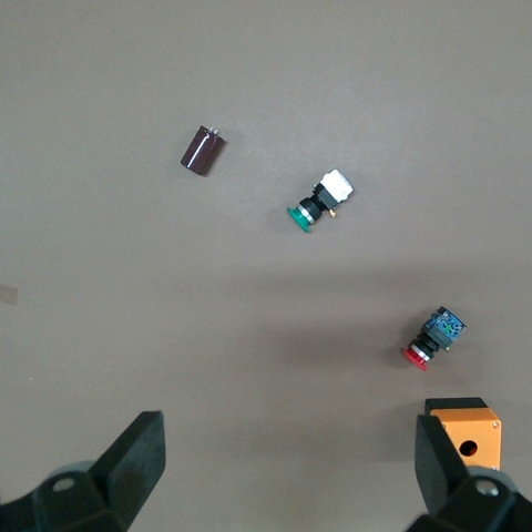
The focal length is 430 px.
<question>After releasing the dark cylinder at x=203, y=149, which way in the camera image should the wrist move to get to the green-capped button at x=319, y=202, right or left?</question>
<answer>Right.</answer>
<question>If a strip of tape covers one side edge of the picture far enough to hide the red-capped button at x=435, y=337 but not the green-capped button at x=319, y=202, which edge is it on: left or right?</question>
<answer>Right.</answer>
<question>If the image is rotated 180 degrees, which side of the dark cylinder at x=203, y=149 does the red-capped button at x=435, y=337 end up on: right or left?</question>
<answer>Left.</answer>
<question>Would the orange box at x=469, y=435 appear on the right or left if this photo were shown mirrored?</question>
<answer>Left.</answer>
